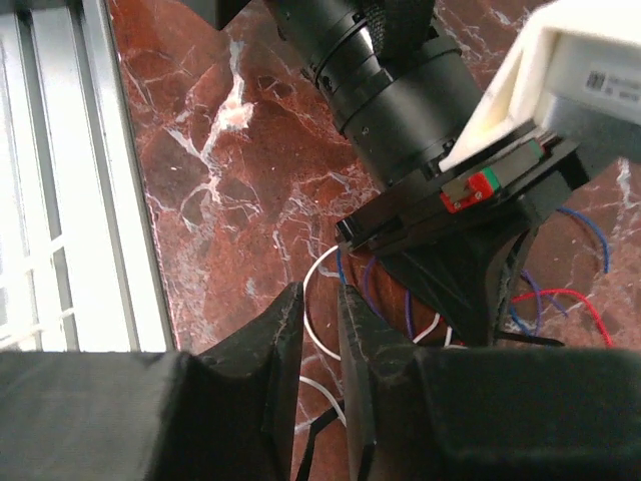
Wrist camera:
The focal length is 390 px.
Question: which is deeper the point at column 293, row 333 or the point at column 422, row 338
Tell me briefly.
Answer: The point at column 422, row 338 lies farther out.

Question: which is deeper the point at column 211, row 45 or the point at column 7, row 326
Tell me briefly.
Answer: The point at column 211, row 45 lies farther out.

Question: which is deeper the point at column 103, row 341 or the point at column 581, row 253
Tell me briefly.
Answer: The point at column 581, row 253 lies farther out.

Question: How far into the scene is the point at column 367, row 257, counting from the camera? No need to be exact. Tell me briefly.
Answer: It's about 0.22 meters away.

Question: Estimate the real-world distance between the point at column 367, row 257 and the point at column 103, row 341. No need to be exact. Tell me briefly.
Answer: Looks like 0.15 meters.

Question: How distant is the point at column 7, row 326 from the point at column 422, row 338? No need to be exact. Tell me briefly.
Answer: It comes to 0.22 meters.

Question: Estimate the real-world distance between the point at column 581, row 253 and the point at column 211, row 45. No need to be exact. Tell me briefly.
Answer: That's roughly 0.26 meters.

